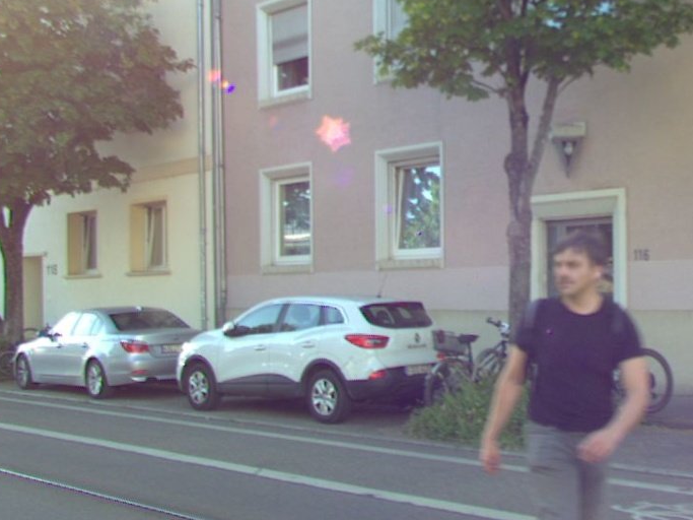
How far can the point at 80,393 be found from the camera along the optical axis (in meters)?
17.4

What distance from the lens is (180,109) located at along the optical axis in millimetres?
22057

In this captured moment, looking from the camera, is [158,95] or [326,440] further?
[158,95]

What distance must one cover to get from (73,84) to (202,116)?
2824 millimetres

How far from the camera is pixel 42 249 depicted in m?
27.1

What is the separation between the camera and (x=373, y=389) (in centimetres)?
1235

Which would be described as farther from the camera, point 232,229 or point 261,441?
point 232,229

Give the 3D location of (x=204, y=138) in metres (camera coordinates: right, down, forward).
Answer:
(-2.81, -2.39, 21.27)

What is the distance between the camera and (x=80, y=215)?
1007 inches

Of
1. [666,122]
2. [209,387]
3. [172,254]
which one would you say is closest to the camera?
[666,122]

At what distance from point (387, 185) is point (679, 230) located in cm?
596

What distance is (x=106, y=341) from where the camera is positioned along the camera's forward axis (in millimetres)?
17082

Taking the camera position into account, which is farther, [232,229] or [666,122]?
[232,229]

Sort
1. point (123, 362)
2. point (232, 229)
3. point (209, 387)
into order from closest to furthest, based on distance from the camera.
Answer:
point (209, 387), point (123, 362), point (232, 229)

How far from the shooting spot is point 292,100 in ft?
64.9

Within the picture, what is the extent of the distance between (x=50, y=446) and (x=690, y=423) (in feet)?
23.6

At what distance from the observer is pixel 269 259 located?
65.8ft

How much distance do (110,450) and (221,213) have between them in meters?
10.2

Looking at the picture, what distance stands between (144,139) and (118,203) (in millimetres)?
3145

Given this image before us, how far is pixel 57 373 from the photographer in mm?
18090

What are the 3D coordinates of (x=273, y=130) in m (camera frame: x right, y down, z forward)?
(-1.34, -2.41, 19.89)

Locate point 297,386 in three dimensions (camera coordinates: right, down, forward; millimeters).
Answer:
(-587, 1575, 13146)

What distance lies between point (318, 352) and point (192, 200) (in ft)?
31.3
